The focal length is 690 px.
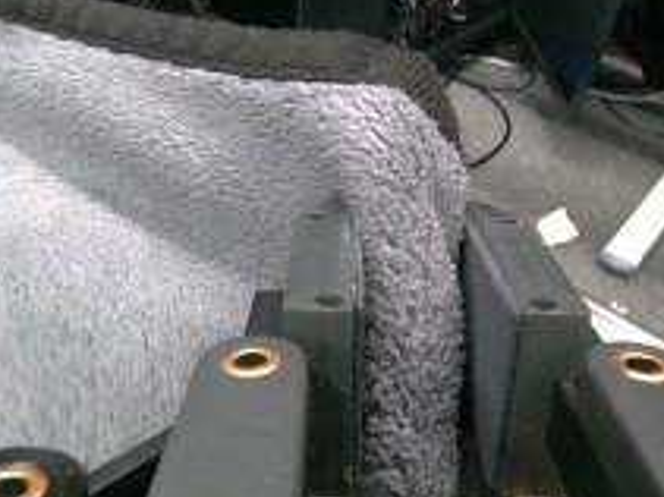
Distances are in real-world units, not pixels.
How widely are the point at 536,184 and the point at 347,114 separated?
1.454 meters

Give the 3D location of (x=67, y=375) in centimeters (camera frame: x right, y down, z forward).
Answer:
(-4.0, 1.9, 10.6)

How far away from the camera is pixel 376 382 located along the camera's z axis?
0.288 ft

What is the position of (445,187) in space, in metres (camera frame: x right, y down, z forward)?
(0.017, -0.009, 0.100)

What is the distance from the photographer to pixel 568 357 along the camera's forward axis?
0.077 metres

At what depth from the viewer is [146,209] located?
0.129 m

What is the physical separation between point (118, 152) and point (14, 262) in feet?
0.089

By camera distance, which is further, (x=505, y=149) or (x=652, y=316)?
(x=505, y=149)

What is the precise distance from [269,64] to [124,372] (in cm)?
5.5

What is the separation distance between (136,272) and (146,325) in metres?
0.012

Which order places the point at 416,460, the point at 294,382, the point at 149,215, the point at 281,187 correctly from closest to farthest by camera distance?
the point at 294,382
the point at 416,460
the point at 281,187
the point at 149,215

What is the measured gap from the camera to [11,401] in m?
0.096

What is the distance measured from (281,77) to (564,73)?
5.002 feet

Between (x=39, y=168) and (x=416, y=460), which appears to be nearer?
(x=416, y=460)

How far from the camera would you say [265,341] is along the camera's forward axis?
2.84 inches

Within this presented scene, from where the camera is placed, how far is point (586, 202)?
1436 millimetres

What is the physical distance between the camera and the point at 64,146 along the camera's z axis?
139 millimetres

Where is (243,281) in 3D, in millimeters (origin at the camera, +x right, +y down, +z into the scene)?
(-15, 5, 116)

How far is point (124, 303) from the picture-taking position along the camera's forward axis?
0.120 metres

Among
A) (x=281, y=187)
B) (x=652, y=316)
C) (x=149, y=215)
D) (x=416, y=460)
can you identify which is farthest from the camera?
(x=652, y=316)

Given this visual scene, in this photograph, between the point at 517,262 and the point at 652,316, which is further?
the point at 652,316

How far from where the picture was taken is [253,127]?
110 millimetres

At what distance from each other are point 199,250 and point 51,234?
0.032 meters
